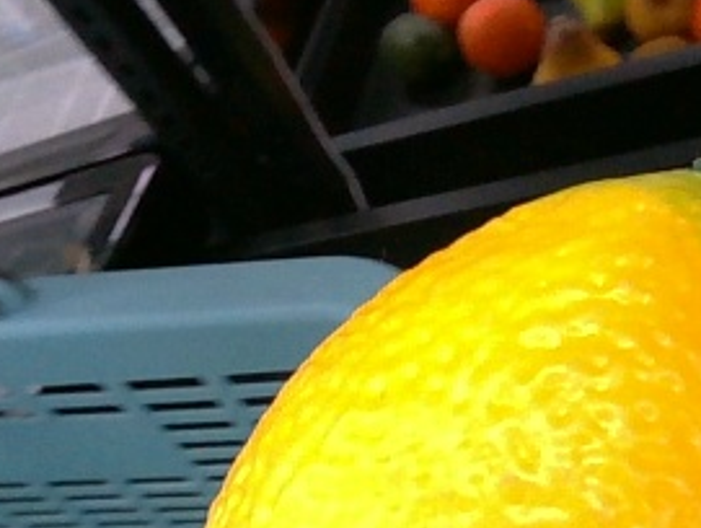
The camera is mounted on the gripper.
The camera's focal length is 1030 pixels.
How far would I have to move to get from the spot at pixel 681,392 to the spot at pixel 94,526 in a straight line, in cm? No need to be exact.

~36 cm

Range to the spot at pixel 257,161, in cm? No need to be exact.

~81 cm

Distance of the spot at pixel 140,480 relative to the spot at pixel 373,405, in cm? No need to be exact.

~29 cm

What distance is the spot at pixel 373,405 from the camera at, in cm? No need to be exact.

~7 cm

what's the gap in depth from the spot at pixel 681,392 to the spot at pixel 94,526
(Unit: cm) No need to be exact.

~33 cm

